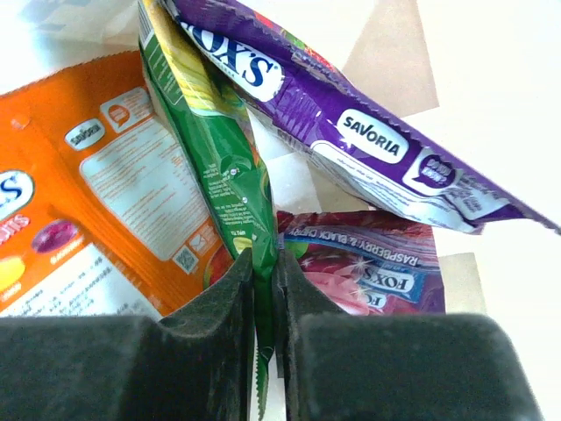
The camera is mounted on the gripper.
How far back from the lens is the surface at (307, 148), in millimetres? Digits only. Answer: 132
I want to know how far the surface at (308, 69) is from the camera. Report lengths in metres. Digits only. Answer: 0.123
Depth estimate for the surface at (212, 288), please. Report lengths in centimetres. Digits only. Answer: 9.8
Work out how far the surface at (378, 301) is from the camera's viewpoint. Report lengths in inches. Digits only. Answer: 6.8
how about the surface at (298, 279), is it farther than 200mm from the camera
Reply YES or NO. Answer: NO
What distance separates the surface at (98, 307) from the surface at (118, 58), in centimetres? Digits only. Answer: 11.1
